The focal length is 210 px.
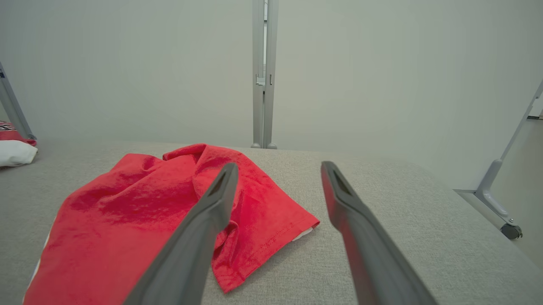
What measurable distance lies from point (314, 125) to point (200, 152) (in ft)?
1.922

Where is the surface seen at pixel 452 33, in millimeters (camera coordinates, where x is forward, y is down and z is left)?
(649, -385, -590)

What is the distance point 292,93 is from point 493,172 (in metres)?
0.894

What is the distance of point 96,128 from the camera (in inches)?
33.01

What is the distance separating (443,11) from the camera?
626mm

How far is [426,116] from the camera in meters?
0.770

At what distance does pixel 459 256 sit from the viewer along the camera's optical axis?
10.04 inches

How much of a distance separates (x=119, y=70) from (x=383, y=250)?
95.2 cm

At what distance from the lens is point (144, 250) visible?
0.709 ft

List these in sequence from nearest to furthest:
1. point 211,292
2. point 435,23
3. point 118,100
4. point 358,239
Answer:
point 358,239
point 211,292
point 435,23
point 118,100

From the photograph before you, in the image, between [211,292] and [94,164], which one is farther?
[94,164]

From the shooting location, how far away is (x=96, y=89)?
77.1 centimetres

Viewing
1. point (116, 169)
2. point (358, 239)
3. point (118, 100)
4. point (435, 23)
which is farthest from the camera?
point (118, 100)

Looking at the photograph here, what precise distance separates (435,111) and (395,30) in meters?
0.336

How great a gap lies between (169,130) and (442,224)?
34.30 inches

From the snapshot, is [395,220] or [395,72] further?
[395,72]

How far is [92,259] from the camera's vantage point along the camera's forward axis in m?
0.211

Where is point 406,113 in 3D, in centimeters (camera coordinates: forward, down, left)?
(76.9, -14.3, -50.5)

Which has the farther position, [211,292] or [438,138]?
[438,138]

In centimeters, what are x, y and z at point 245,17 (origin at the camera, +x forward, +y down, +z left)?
(66.0, -43.0, 8.1)

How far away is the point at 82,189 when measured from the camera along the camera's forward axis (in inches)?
9.92

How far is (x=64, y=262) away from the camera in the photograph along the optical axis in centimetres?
20.2

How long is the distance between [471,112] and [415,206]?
699mm
